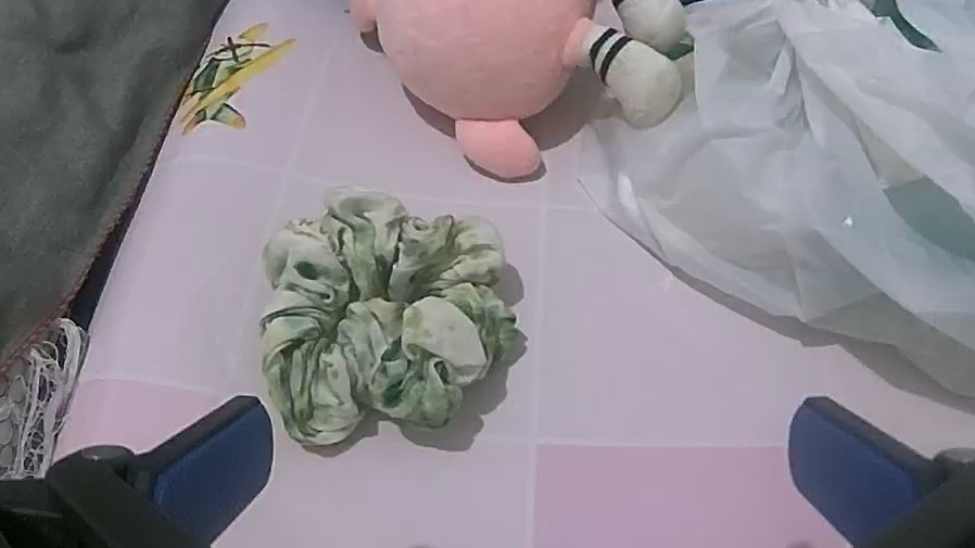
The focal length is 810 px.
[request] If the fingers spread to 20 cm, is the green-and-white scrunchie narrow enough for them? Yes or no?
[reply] yes
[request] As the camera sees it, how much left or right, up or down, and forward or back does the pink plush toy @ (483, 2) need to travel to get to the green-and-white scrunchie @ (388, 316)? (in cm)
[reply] 2.5 cm left, 10.8 cm down and 5.6 cm back
